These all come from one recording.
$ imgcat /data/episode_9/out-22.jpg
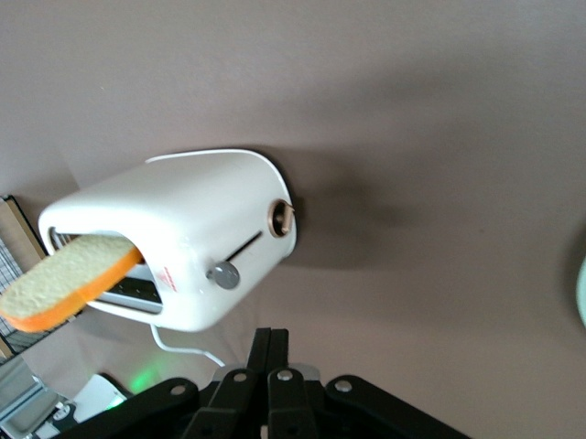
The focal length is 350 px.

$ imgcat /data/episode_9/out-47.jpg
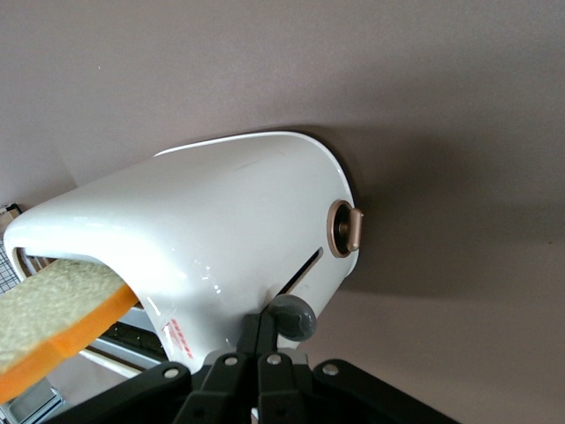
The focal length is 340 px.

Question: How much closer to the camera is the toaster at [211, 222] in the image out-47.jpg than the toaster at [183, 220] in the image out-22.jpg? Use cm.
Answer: 11.2 centimeters

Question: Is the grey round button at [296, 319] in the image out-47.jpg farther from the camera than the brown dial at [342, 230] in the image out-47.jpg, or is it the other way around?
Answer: the brown dial

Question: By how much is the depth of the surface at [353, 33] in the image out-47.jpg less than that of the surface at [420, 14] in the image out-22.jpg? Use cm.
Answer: 4.5 centimeters

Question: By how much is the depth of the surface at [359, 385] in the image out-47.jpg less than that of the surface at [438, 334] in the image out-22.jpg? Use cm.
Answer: 28.1 centimeters

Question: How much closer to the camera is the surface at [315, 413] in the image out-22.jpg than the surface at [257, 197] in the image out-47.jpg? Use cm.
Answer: 10.2 centimeters

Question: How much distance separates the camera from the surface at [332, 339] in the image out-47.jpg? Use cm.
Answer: 34.8 centimeters

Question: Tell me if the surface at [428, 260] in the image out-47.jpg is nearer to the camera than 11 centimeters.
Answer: no

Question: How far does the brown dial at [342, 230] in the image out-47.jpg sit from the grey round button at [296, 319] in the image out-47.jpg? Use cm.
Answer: 9.1 centimeters

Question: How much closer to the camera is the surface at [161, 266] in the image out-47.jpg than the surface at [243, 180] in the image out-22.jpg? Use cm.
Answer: 18.1 centimeters

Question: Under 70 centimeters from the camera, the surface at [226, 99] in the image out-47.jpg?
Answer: yes

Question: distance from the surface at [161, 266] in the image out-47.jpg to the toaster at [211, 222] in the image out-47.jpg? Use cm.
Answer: 3.0 centimeters

